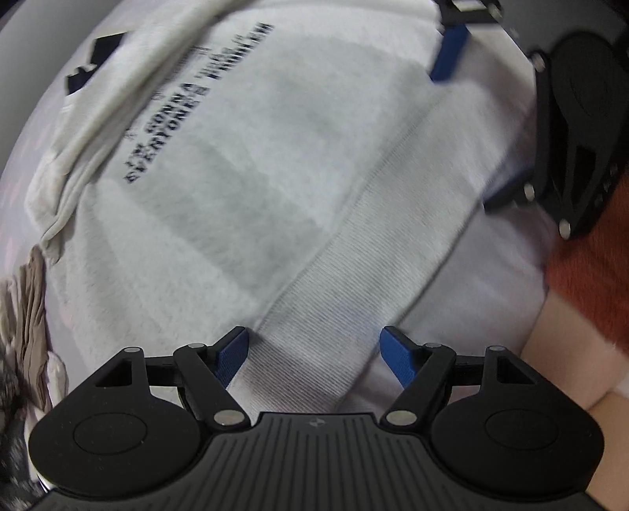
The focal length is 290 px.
Q1. Please identify which of the light grey sweatshirt located at column 274, row 165 and the point at column 269, row 39 is nearest the camera. Tell me briefly.
A1. The light grey sweatshirt located at column 274, row 165, it seems.

Q2. depth of the ribbed bottom hem located at column 346, row 313
Give it in inches. A rough figure will do. Tell me briefly.
A2. Roughly 6in from the viewpoint.

Q3. how far away is the ribbed bottom hem located at column 346, row 313 from the point at column 70, row 322
Give it in inches. A rough figure will do. Tell me briefly.
A3. roughly 11in

Q4. Distance of the point at column 260, row 108 relative to the light grey sweatshirt located at column 274, row 165, in inches? A rough figure will do. Tell me briefly.
A4. It's about 2in.

